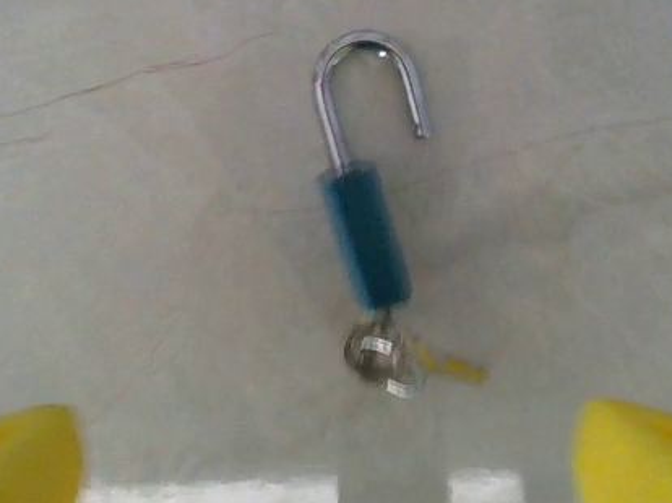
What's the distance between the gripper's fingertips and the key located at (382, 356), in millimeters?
The key located at (382, 356) is 46 mm away.
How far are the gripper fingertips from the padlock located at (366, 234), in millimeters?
About 36 mm.
